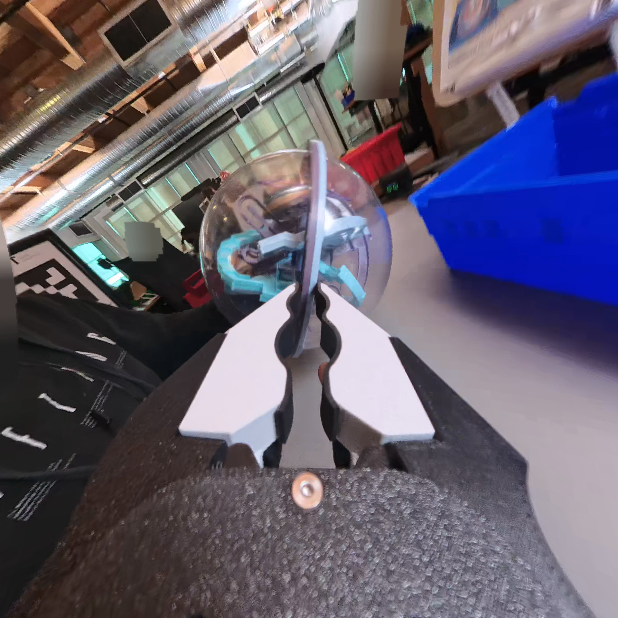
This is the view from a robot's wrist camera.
range to pixel 136,49 = 2.54 meters.
Euclidean pixel 56,194–pixel 205,58 = 3.68 meters.
pixel 455,130 camera distance = 4.69 meters.
estimated depth of pixel 516,563 = 0.04 meters.
true distance pixel 566,219 to pixel 516,563 = 0.21 meters.
pixel 564,169 distance from lens = 0.32 meters.
